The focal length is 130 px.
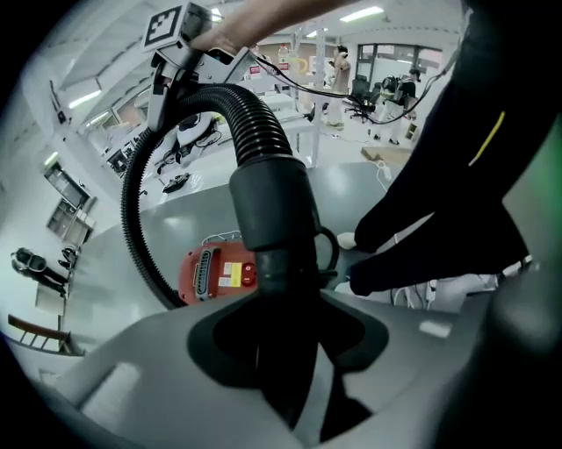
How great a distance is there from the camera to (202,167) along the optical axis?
1550 mm

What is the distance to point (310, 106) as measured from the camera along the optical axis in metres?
2.241

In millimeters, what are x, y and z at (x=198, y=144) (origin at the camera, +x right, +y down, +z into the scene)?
(-658, -596, 801)

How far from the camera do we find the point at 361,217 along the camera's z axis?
841mm

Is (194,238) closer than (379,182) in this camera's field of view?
Yes

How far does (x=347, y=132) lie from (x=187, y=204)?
2981 millimetres

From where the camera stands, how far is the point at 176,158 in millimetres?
807

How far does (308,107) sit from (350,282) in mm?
3236

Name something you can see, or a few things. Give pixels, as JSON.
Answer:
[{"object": "ribbed hose", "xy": [249, 118]}]

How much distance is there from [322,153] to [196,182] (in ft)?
5.900

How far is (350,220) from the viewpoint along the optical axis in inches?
32.83

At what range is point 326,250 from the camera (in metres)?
0.738

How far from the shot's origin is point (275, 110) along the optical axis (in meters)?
1.200

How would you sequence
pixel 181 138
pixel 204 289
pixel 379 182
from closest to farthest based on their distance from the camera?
1. pixel 204 289
2. pixel 181 138
3. pixel 379 182

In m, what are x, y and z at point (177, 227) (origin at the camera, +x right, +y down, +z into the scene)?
(-0.867, 0.033, 0.895)

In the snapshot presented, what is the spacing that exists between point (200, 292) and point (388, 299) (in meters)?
0.881

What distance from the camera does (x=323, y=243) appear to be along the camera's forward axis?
760mm

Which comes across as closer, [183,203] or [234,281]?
[234,281]
